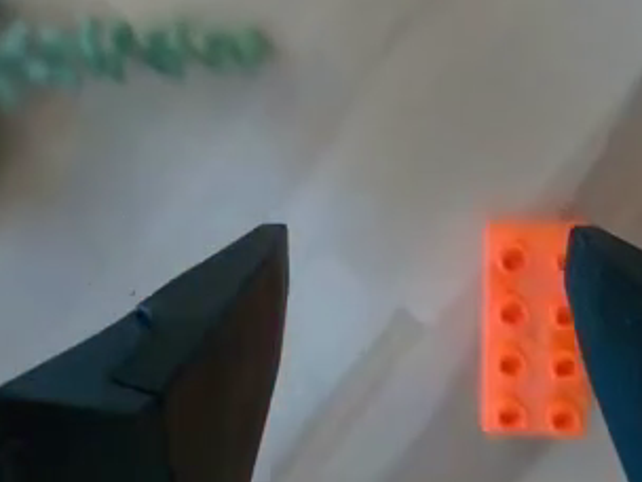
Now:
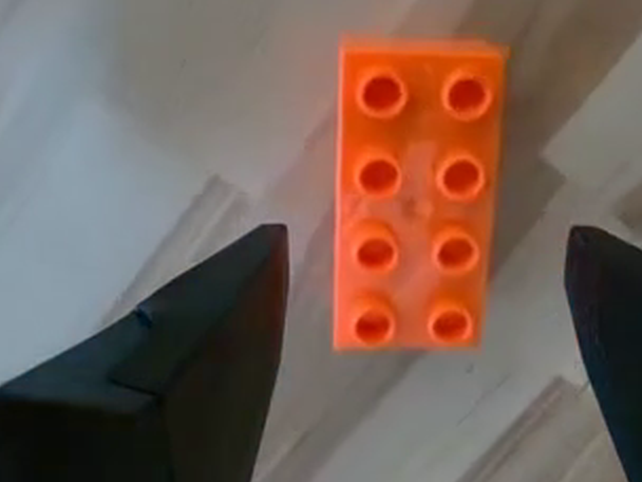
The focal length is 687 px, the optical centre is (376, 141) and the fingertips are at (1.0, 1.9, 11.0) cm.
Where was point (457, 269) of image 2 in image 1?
[566, 379]
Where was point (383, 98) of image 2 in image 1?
[513, 262]
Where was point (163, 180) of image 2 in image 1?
[367, 311]
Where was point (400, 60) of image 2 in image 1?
[524, 237]
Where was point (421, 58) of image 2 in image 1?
[538, 236]
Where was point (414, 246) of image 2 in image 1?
[537, 362]
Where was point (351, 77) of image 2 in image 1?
[493, 247]
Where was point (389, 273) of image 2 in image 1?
[520, 380]
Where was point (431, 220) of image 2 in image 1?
[548, 345]
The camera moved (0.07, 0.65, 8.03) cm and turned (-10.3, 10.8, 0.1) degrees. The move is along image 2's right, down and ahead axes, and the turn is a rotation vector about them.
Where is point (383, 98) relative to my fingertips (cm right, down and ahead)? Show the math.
In image 1: (513, 262)
Lens distortion: small
Corrected for the turn = (513, 262) rotated by (10.3, -10.8, -0.1) degrees = (380, 136)
Parallax in y = 136 - 98 = 38 px
Pixels from centre = 136 - 141 = -5 px
Depth = (focal length × move down - pixels from centre × move ahead) / parallax = (687 × 0.65 - (-5) × 8.03) / 38 = (446.55 - (-40.15)) / 38 = 486.7 / 38 = 12.8 cm
Right of the camera = (x - centre x) × depth / focal length = (383 - 376) × 12.8 / 687 = 0.1 cm
Down from the camera = (y - centre y) × depth / focal length = (98 - 141) × 12.8 / 687 = -0.8 cm
From the fingertips = (right, down, depth) - fingertips = (0.1, -0.8, 12.8) - (1.0, 1.9, 11.0) = (-0.9, -2.7, 1.8) cm
Between the fingers? no
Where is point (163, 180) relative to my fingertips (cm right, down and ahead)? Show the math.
In image 1: (367, 311)
Lens distortion: small
Corrected for the turn = (367, 311) rotated by (10.3, -10.8, -0.1) degrees = (238, 186)
Parallax in x = 238 - 163 = 75 px
Pixels from centre = 238 - 376 = -138 px
Depth = (focal length × move right - pixels from centre × move ahead) / parallax = (687 × 0.07 - (-138) × 8.03) / 75 = (48.09 - (-1108.14)) / 75 = 1156.23 / 75 = 15.4 cm
Right of the camera = (x - centre x) × depth / focal length = (163 - 376) × 15.4 / 687 = -4.8 cm
Down from the camera = (y - centre y) × depth / focal length = (180 - 141) × 15.4 / 687 = 0.9 cm
From the fingertips = (right, down, depth) - fingertips = (-4.8, 0.9, 15.4) - (1.0, 1.9, 11.0) = (-5.8, -1.0, 4.4) cm
Between the fingers? no
